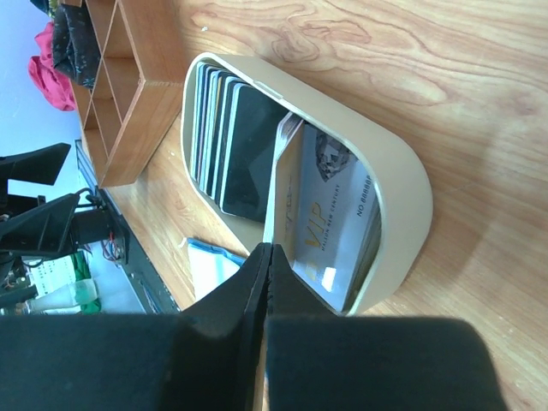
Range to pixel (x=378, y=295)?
16.7 cm.
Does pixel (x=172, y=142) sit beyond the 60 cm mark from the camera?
Nope.
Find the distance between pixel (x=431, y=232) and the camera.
17.3 cm.
